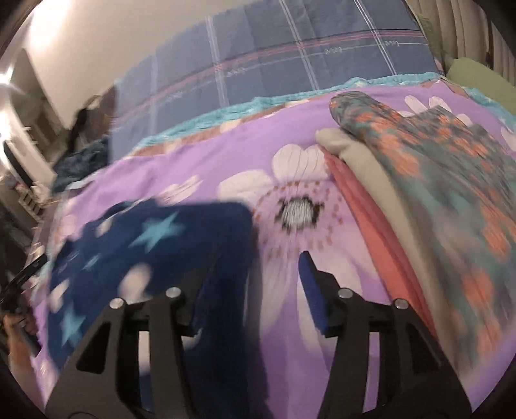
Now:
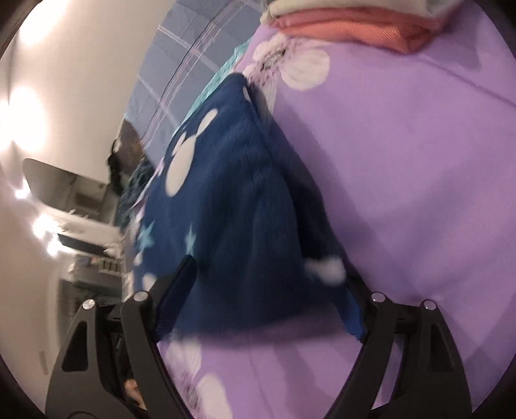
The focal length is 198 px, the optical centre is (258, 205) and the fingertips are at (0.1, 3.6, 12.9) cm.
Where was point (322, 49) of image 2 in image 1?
[363, 279]
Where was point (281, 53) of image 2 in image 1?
[312, 213]
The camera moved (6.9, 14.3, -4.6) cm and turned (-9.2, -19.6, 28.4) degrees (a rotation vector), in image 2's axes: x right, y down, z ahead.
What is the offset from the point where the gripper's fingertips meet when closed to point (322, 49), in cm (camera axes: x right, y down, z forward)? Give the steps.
Same point in image 1: (363, 279)
Lens distortion: significant, but it mostly cancels in the depth
Corrected for the turn = (363, 279) rotated by (9.2, 19.6, -28.4) degrees = (491, 169)
Shift in x = 491 − 322 = 169 px
Pixels from centre = 491 − 258 = 233 px
Depth = (focal length × move right − pixels from centre × move ahead) / shift = (198 × 6.9 − 233 × (-4.6)) / 169 = (1366.2 − (-1071.8)) / 169 = 2438 / 169 = 14.4 cm
Right of the camera ≈ 6.4 cm
Down from the camera ≈ -15.6 cm
Offset = (right, down, depth) − fingertips = (6.4, -15.6, 14.4) − (0.1, 3.6, 12.9) = (6.3, -19.2, 1.5) cm
Between the fingers? no
